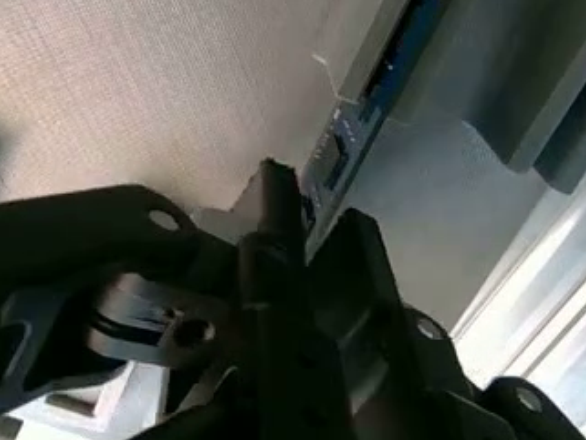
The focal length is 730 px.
Determine the distance from point (519, 338) to point (137, 205). (in cm) Round it. Tell me briefly. Answer: About 12 centimeters.
Give me the depth of point (519, 338). (in cm) Round it. Tell me briefly. Answer: 19 centimeters or so.
What depth does the camera see point (555, 384) at in cm? Round it. Tell me briefly. Answer: Looks like 20 centimeters.
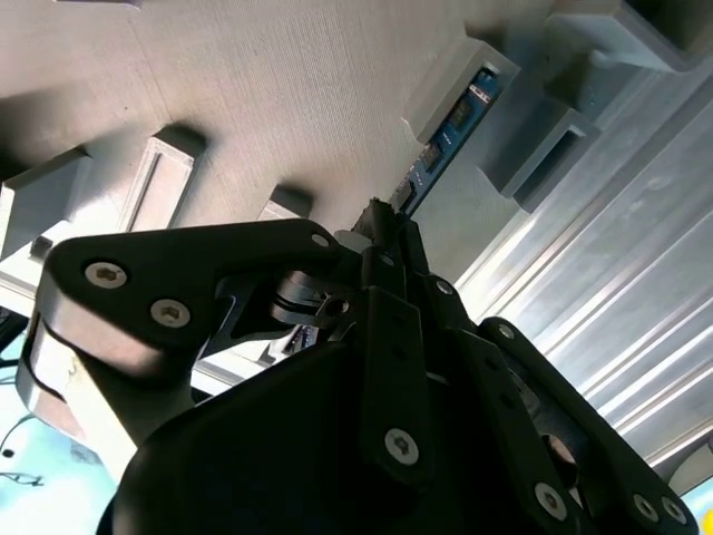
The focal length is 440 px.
Determine the distance from point (606, 100) to point (266, 86). (in cm) Round it. Tell me briefly. Answer: About 13 centimeters.
Give me the depth of point (450, 315). (in cm) Round it. Tell me briefly. Answer: 12 centimeters or so.
What depth does the camera see point (606, 100) at in cm? Round it. Tell me briefly. Answer: Looks like 16 centimeters.
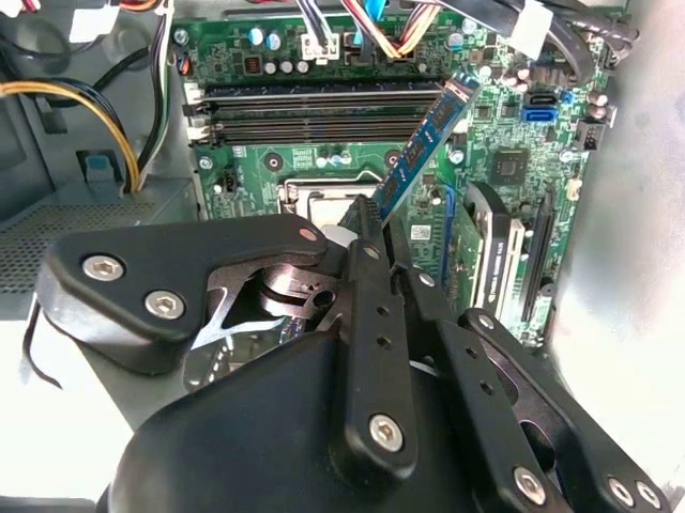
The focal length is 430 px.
Determine the distance from point (354, 460) to point (520, 442). (in cm) Round it. Tell me briefly. Answer: About 3 centimeters.
Give me the depth of point (606, 70). (in cm) Round it. Tell me briefly. Answer: 23 centimeters or so.
What depth does the camera see point (520, 442) at in cm? Round it. Tell me briefly. Answer: Looks like 8 centimeters.
